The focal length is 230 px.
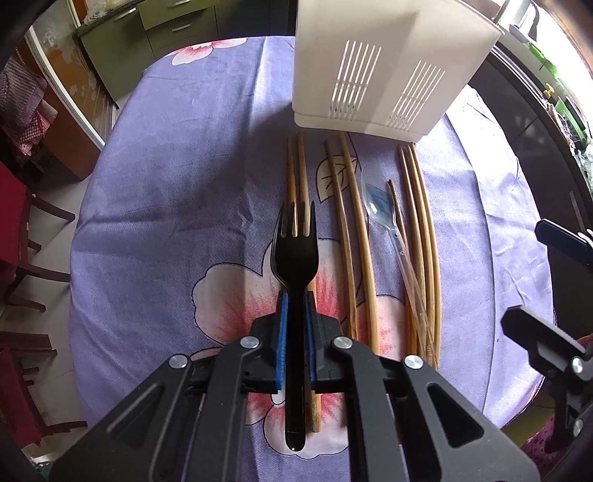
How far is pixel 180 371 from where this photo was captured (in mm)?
60

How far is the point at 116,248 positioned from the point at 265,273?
0.13 metres

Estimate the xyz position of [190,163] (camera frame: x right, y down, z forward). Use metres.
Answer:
(-0.090, -0.068, 0.174)

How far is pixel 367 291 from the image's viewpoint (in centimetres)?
15.0

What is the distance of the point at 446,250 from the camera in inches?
6.59

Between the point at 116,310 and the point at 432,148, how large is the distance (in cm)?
33.8

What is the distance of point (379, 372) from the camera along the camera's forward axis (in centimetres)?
6.2

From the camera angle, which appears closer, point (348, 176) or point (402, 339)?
point (402, 339)

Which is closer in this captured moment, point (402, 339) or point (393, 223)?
point (402, 339)

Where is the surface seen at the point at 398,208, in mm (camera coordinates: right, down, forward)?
(85, -28, 172)

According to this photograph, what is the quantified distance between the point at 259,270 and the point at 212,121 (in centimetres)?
15.1

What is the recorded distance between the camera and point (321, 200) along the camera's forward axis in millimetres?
171

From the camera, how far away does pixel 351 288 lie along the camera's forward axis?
14.9 centimetres

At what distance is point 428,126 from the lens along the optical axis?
167 mm

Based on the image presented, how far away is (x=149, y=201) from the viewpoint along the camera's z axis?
0.528 feet

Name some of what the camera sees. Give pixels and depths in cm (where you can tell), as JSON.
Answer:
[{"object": "black fork", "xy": [297, 256], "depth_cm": 13.3}, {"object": "clear plastic spoon", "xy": [376, 202]}]

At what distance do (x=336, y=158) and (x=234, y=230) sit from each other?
10.3 cm
